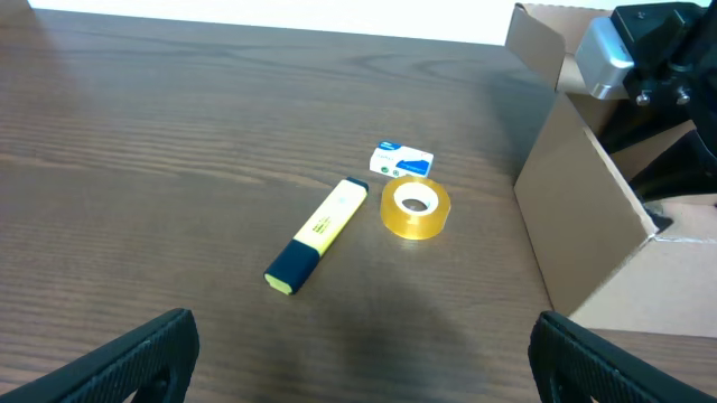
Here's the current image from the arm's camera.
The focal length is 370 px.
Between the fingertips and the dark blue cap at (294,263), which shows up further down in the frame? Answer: the fingertips
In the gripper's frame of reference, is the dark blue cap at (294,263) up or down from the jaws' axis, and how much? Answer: 7.5 cm down
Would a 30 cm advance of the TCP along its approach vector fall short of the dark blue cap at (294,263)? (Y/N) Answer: N
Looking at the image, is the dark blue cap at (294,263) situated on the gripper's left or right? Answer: left
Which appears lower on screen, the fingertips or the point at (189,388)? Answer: the point at (189,388)
